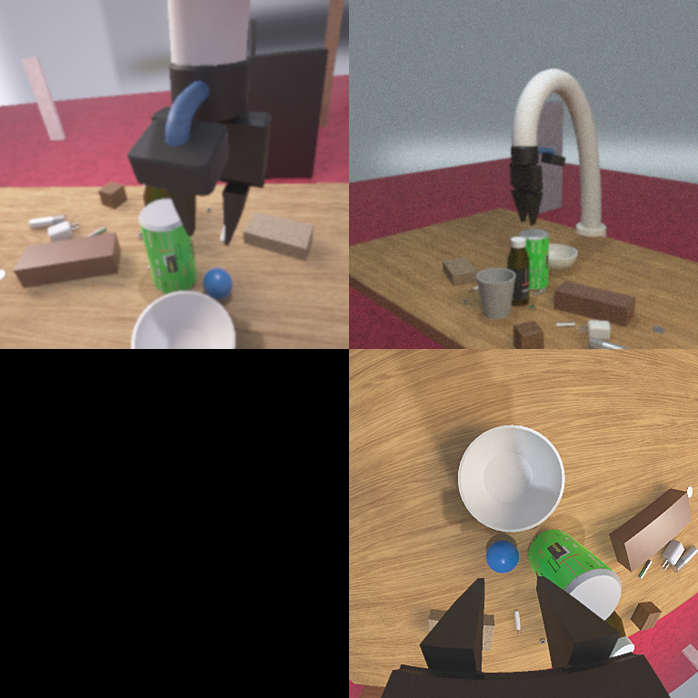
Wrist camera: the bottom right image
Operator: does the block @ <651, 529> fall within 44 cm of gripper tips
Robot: yes
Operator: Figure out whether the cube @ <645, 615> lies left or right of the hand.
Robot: right
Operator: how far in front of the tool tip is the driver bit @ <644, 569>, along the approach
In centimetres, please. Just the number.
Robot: 12.8
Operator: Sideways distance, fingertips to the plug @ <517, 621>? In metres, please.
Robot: right by 0.023
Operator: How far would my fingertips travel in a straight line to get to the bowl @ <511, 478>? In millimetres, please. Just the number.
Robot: 136
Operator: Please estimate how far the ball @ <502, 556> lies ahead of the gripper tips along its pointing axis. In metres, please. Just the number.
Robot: 0.082
